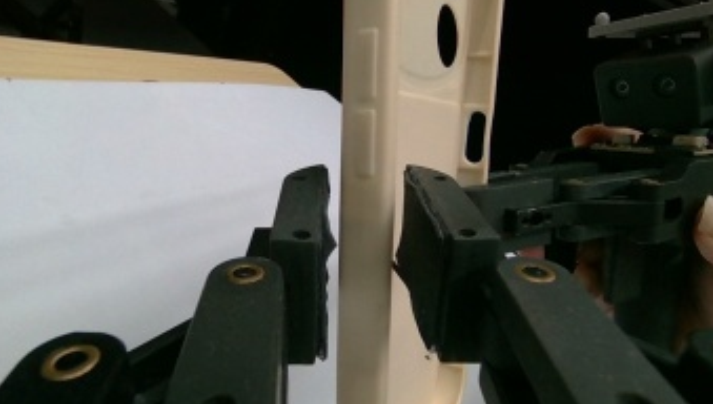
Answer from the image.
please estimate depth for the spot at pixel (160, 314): 240 millimetres.
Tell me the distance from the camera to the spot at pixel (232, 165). 382 millimetres.
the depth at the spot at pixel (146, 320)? 233 millimetres.
